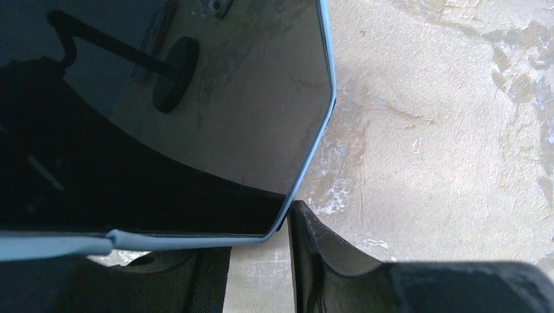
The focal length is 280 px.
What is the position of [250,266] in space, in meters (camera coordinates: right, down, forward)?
(-0.017, 0.060, 0.158)

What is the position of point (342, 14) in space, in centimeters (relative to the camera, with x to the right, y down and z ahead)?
(3.3, -8.0, 15.3)

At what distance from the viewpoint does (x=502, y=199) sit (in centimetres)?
18.3

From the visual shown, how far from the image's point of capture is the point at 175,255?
81mm

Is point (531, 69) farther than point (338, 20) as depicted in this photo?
Yes

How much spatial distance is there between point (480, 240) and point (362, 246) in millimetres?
84

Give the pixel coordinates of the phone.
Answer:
(196, 98)

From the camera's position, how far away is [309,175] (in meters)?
0.159

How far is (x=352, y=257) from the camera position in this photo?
0.078 metres

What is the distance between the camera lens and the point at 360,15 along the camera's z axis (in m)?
0.155

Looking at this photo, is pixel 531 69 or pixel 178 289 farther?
pixel 531 69

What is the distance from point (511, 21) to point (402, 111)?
9.0 cm

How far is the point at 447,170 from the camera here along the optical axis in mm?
174

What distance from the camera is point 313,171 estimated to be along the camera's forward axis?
0.159 meters

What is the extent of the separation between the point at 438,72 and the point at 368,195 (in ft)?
0.277

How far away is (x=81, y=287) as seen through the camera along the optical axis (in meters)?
0.039

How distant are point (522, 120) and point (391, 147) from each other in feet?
0.309

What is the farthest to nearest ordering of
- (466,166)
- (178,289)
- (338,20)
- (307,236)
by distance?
(466,166)
(338,20)
(307,236)
(178,289)
